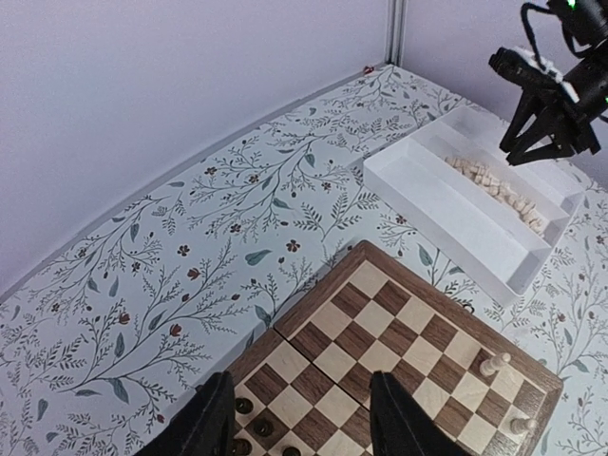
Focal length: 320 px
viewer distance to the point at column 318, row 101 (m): 0.59
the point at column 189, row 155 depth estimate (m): 0.52
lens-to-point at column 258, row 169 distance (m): 0.48
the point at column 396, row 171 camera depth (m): 0.46
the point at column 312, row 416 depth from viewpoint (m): 0.25
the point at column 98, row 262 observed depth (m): 0.40
